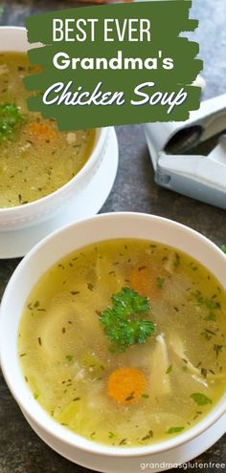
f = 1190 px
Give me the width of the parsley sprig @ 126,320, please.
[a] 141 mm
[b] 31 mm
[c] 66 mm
[b]
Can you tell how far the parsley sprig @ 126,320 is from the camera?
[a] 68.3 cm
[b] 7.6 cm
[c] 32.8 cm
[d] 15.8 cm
[a]
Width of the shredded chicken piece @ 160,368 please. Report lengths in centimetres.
1.0 cm
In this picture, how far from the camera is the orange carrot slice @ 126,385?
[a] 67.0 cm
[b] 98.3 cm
[a]
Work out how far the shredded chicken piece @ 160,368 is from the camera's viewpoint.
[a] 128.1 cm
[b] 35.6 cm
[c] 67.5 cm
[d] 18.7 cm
[c]
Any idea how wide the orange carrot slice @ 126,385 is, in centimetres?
2.2 cm
